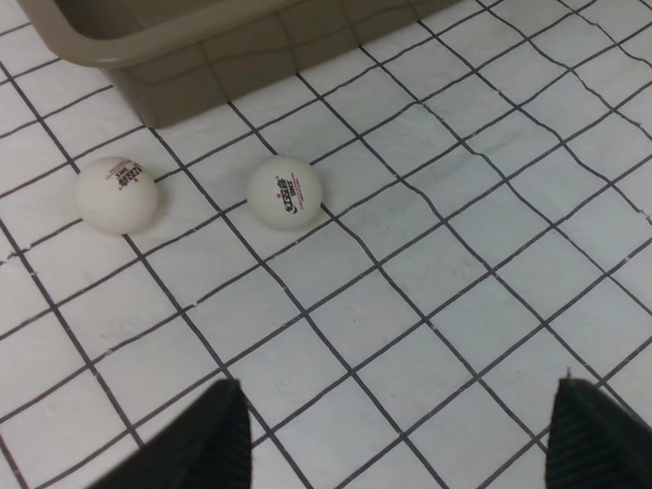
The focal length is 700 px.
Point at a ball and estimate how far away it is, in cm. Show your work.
Position in the image: (114, 188)
Edge pixels: (116, 157), (116, 234)
Span in the image = 234 - 157 = 77 px
Real span ≈ 3.9 cm
Distance from the camera = focal length * real span / span in the image = 700 * 3.9 / 77 = 35.5 cm
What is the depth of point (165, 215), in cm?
38.6
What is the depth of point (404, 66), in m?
0.460
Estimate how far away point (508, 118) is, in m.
0.443
